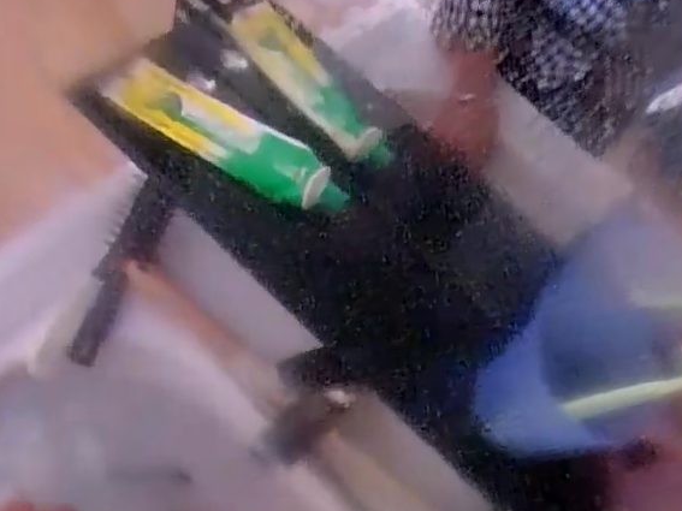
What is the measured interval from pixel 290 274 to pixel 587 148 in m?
0.507

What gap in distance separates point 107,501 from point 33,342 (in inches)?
6.51

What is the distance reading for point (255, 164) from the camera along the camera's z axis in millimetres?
498

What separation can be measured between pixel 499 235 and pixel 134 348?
0.337 meters

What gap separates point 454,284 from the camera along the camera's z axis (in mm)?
544

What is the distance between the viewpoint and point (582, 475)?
53.2 centimetres

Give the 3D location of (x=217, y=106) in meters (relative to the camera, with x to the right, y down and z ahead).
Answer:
(-0.095, -0.114, 0.521)

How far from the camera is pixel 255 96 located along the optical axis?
55.1 centimetres

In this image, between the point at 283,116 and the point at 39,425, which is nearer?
the point at 283,116

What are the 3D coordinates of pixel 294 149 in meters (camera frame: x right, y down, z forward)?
(-0.035, -0.079, 0.511)

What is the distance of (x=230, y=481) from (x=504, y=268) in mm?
325

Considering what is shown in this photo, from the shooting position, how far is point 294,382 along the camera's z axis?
22.38 inches

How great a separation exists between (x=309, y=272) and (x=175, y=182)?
0.126 meters

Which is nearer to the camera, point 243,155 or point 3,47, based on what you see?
point 243,155

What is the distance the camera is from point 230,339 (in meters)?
0.638

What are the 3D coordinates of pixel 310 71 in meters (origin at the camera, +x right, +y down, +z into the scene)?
(-0.025, -0.151, 0.564)

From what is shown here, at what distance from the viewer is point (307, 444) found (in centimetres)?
58.0

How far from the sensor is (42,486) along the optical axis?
1.998ft

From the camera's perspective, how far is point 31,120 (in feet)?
2.614

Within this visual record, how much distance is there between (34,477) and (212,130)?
1.171 feet

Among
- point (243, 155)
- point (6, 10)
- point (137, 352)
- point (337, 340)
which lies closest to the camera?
point (243, 155)

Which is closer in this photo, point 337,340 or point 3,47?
point 337,340

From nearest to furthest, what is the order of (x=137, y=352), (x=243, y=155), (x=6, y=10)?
1. (x=243, y=155)
2. (x=137, y=352)
3. (x=6, y=10)
